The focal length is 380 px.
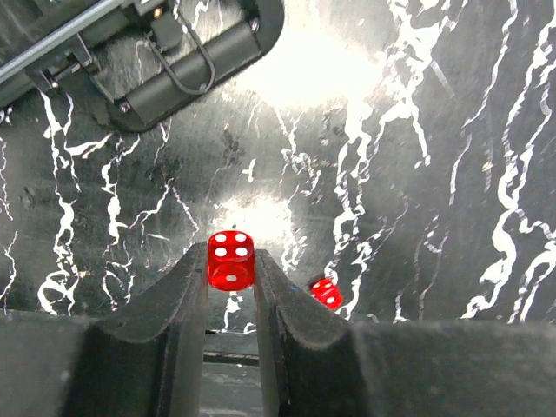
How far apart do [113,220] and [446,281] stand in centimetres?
27.1

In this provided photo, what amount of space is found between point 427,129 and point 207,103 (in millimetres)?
163

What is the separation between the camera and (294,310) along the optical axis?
0.085 metres

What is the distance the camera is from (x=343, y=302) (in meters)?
0.312

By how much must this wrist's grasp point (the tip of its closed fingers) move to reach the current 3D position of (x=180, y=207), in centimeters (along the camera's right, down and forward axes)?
(-5.2, -2.0, 11.9)

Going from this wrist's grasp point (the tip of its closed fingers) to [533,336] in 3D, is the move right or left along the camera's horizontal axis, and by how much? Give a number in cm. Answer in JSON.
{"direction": "right", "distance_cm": 4.2}

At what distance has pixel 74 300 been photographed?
268mm

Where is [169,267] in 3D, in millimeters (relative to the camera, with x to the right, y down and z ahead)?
(-82, 44, 277)

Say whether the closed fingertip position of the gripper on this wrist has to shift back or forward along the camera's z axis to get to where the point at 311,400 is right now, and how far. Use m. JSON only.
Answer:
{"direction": "back", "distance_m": 0.091}

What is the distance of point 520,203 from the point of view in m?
0.321

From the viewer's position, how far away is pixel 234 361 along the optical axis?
1.018 ft

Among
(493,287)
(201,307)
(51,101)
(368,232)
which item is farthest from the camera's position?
(493,287)

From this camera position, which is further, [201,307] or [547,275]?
[547,275]

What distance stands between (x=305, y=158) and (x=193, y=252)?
16.0cm

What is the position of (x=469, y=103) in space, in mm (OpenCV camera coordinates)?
(140, -77, 292)

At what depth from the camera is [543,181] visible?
0.319 meters

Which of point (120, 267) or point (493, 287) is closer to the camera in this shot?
point (120, 267)

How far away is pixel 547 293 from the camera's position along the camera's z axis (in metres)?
0.348

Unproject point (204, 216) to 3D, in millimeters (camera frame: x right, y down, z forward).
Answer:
(-54, 6, 273)

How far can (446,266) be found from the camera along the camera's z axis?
0.322 m

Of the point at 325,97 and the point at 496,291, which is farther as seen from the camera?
the point at 496,291

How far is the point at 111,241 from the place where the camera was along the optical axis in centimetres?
26.3

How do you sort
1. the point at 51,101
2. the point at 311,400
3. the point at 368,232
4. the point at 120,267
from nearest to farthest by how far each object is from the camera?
the point at 311,400 → the point at 51,101 → the point at 120,267 → the point at 368,232

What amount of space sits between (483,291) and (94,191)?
0.324 m

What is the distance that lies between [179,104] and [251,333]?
0.185 meters

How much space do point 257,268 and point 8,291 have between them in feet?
0.764

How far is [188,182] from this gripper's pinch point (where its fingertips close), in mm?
131
